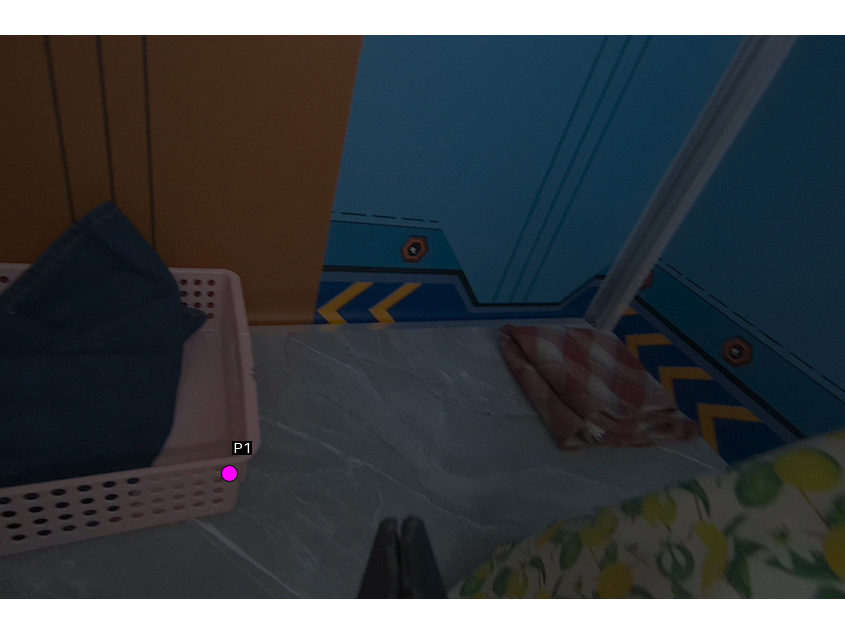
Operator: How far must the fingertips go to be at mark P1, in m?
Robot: 0.301 metres
